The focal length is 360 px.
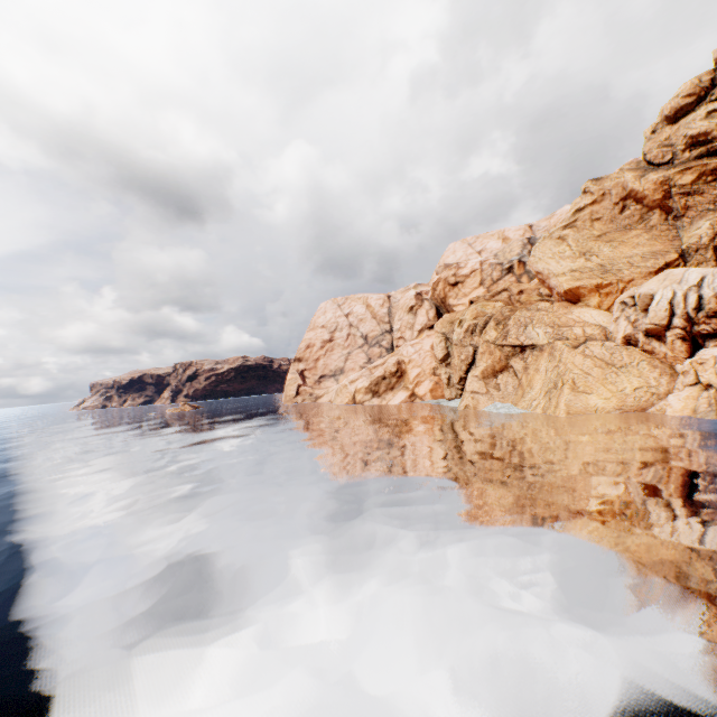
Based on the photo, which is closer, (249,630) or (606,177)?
(249,630)

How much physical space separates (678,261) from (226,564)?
50.3 metres

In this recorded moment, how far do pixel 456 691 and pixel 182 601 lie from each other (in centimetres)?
817

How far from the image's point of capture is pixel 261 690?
24.3 feet

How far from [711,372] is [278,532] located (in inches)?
1425

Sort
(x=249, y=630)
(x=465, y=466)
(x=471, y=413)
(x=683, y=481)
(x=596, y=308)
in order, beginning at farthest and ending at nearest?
(x=596, y=308), (x=471, y=413), (x=465, y=466), (x=683, y=481), (x=249, y=630)

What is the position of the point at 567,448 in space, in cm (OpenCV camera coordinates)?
(1380, 595, 2367)

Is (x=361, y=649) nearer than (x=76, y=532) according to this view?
Yes

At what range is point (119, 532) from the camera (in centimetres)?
1625

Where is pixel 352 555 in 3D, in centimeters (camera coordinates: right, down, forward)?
(-21, 685, 1249)

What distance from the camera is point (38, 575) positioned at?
42.7 ft

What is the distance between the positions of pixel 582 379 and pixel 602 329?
10.0 metres

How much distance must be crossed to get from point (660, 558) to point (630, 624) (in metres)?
3.62

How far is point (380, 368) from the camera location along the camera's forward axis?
235ft

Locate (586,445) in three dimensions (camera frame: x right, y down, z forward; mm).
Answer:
(15292, 5824, 24047)

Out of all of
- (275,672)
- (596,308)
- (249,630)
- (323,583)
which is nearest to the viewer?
(275,672)

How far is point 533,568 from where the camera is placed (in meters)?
10.8

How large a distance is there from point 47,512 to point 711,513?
103ft

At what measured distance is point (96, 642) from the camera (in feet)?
30.5

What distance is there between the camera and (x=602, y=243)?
45.4 m

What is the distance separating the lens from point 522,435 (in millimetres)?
28797

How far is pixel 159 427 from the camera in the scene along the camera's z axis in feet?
190
